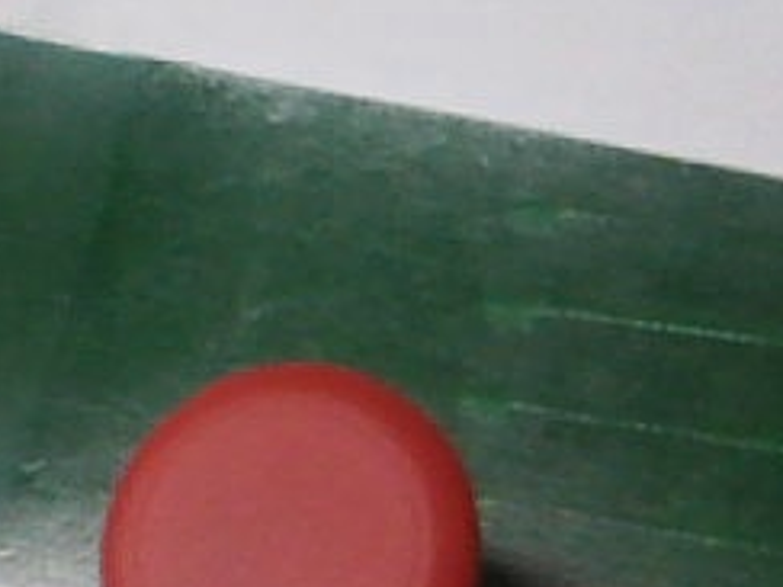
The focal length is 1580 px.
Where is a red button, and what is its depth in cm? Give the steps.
Pixel: (293, 550)
Opposite edges: (104, 554), (479, 554)
Apparent size = 479 - 104 = 375 px
Physical size: about 3.6 cm
Depth = focal length * physical size / apparent size = 1580 * 3.6 / 375 = 15.2 cm
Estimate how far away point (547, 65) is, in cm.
31.7
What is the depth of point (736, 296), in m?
0.23
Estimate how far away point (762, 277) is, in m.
0.23
